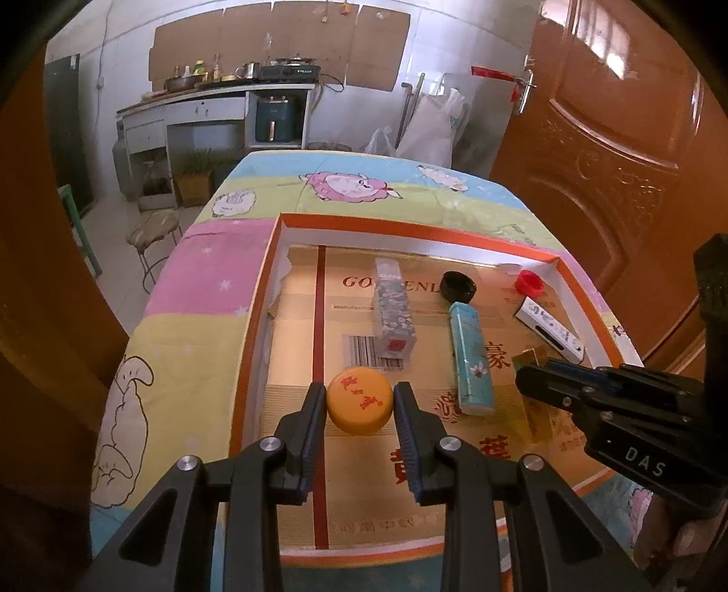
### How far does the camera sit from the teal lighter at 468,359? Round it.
It's about 16 centimeters away.

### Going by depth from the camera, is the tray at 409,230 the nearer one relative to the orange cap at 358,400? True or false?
False

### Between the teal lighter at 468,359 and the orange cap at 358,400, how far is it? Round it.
I get 8 centimeters.

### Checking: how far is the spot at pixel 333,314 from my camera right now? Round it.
Roughly 19 centimeters from the viewpoint.

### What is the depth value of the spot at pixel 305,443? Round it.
I'd estimate 8 centimeters.

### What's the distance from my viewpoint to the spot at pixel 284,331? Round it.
About 17 centimeters.

